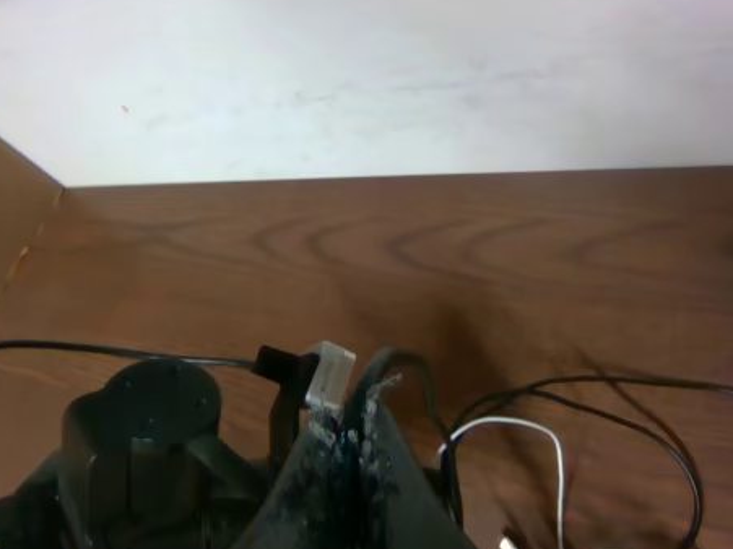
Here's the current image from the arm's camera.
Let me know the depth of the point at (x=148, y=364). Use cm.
Roughly 27.0 centimeters

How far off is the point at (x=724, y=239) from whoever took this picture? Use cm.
Roughly 49.8 centimeters

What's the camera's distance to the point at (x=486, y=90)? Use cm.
Roughly 52.1 centimeters

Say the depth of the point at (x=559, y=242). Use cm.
Roughly 55.6 centimeters

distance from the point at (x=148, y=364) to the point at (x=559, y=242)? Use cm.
Roughly 43.2 centimeters

